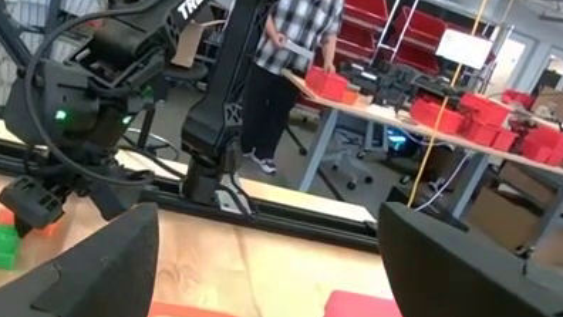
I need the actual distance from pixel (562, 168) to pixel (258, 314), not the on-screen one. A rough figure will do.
10 feet
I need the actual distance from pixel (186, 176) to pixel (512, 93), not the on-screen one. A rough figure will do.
13 feet
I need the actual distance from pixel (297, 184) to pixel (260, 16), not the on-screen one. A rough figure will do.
9 feet
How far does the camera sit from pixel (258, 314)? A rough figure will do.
2 feet
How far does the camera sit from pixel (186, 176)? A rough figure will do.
2 feet
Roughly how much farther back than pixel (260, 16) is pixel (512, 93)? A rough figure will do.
11 feet
